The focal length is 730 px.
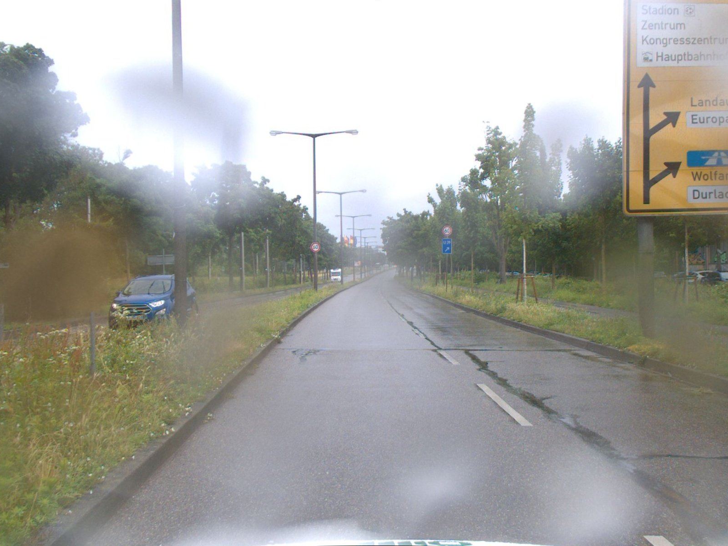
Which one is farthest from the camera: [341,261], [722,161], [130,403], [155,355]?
[341,261]

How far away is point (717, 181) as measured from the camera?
14.3m

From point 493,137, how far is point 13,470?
62757 millimetres

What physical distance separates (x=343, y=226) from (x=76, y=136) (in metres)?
23.3

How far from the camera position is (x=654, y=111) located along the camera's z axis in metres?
14.6

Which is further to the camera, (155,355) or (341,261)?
(341,261)

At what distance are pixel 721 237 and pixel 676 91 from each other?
18.5 feet

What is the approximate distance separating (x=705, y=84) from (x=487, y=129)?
2048 inches

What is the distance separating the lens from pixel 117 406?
7846 millimetres

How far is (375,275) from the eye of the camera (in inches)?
1857

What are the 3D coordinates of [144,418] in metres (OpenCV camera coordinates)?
(-1.98, 1.25, 6.67)

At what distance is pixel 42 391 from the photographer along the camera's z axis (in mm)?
6232

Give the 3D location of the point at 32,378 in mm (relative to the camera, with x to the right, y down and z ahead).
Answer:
(-2493, 755, 5564)

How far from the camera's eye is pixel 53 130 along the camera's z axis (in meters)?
25.1

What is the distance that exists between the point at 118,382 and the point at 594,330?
1142 cm

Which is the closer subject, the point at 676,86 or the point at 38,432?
the point at 38,432

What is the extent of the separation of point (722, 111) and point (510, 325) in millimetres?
10303

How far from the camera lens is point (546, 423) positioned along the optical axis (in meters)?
7.61

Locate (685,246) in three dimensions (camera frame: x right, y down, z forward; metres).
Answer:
(4.42, -0.35, 10.03)

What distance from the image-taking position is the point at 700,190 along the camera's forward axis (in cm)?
1434

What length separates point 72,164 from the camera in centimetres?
2657

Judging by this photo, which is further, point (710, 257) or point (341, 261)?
point (341, 261)

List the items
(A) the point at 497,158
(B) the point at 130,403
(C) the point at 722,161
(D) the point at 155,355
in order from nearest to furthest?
1. (B) the point at 130,403
2. (D) the point at 155,355
3. (C) the point at 722,161
4. (A) the point at 497,158
